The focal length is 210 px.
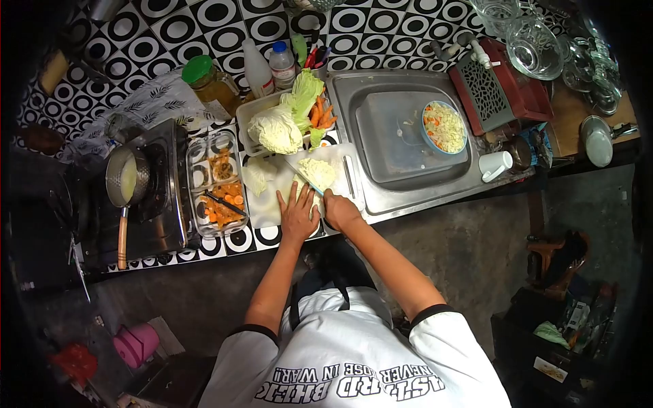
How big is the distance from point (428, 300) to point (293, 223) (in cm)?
36.7

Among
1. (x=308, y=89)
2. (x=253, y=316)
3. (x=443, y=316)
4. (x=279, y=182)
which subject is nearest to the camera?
(x=443, y=316)

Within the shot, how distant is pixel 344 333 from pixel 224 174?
20.44 inches

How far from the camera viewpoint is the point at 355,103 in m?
0.655

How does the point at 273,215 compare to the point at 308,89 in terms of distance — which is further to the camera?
the point at 273,215

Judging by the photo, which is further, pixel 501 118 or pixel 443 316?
pixel 501 118

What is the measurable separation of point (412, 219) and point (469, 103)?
1026 millimetres

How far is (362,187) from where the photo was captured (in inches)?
23.44

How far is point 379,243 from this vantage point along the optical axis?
41.9 centimetres

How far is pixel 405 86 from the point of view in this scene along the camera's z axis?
62.1cm

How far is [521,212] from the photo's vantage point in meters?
1.628

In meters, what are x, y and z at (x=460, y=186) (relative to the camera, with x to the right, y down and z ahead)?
(0.470, -0.066, 0.629)

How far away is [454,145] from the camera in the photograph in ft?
1.715

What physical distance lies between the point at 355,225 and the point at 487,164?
2.010 ft

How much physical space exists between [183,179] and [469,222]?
76.38 inches

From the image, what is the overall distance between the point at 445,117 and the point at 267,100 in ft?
1.727

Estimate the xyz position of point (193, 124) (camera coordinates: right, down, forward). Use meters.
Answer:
(-0.456, -0.272, 0.567)

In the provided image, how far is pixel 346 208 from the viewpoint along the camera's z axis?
1.626 feet

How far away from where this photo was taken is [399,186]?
689mm

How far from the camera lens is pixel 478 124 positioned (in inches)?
23.30

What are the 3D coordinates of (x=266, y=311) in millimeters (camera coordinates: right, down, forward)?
(-113, 197, 341)

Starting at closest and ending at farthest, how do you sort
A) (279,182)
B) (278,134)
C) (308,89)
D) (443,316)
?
(443,316), (278,134), (308,89), (279,182)

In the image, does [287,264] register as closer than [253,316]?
No
